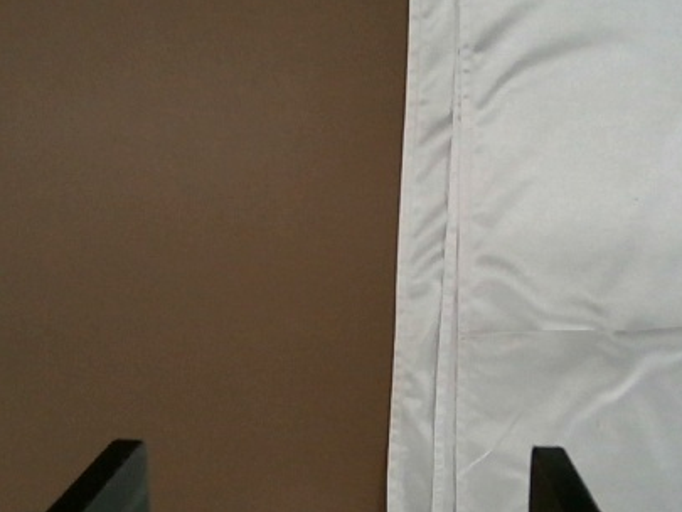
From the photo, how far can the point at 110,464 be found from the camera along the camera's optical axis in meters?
0.14

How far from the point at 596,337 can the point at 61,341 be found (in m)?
0.50

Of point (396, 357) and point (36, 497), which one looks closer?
point (396, 357)

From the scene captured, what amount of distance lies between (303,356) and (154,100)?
0.27m

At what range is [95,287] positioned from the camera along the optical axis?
62.1 cm

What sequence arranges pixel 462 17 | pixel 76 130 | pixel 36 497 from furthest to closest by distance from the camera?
pixel 36 497
pixel 76 130
pixel 462 17

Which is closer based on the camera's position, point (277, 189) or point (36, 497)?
point (277, 189)

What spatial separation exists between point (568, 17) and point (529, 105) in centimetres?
8.4

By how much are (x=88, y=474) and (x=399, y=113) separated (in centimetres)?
48.8

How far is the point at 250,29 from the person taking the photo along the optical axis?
582mm

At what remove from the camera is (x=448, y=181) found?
58.4cm

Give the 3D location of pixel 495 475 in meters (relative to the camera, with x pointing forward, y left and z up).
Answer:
(0.614, -0.146, -0.207)

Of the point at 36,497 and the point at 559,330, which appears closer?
the point at 559,330

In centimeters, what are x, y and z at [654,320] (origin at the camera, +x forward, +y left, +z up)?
(58.7, -28.9, -6.0)

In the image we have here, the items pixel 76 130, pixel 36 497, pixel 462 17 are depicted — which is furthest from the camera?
pixel 36 497

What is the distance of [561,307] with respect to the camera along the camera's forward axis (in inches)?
23.27

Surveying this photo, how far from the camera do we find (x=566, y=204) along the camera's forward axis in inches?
22.81

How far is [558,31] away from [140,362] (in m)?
0.49

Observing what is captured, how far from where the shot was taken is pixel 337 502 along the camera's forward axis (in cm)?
63.1

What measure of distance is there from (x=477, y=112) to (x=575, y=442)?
12.61 inches

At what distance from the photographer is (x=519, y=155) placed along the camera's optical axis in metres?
0.58

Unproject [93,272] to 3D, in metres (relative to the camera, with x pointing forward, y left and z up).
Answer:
(0.619, 0.228, -0.014)

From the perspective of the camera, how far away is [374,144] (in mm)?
587
